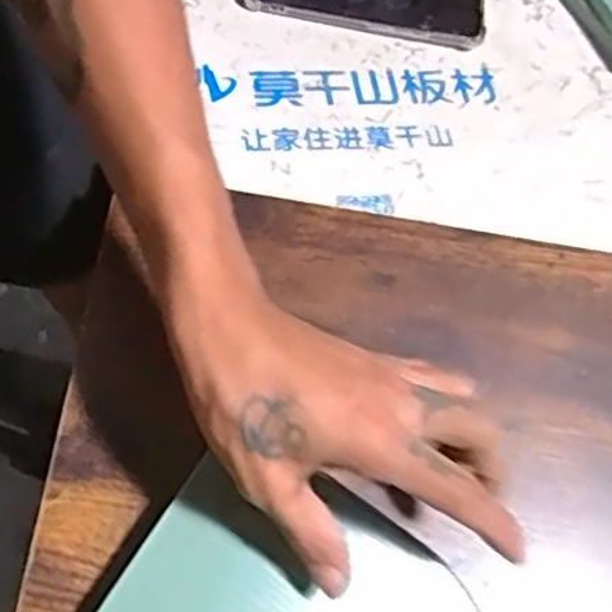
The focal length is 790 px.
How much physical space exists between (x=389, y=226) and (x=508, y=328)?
0.086 m

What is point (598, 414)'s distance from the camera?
1.491ft

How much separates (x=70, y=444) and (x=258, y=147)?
208mm

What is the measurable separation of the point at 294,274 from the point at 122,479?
148 mm

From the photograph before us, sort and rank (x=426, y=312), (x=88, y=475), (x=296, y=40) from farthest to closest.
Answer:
1. (x=296, y=40)
2. (x=426, y=312)
3. (x=88, y=475)

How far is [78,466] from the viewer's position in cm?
38.8

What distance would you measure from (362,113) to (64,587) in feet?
1.058

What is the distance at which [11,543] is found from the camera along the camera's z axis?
1108 mm

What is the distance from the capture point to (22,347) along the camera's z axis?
1216 millimetres

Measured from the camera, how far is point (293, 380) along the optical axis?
32.7 centimetres

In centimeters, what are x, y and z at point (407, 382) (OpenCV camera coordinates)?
(4.1, 3.0, 35.1)

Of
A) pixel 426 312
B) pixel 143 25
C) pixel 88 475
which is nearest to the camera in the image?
pixel 143 25

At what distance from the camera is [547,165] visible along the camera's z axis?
0.518 m

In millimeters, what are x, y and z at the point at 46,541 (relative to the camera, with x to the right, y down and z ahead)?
(-122, 108, 372)

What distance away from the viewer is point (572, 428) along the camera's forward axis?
45.0cm

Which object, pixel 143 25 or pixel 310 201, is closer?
pixel 143 25

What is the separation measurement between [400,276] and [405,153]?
89mm

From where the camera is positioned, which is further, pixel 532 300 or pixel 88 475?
pixel 532 300

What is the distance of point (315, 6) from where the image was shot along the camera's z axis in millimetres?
521

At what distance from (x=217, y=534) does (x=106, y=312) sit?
0.196 metres

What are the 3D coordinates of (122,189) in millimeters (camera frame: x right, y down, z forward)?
(-82, -52, 343)

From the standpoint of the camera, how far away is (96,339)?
520 mm

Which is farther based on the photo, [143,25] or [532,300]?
[532,300]
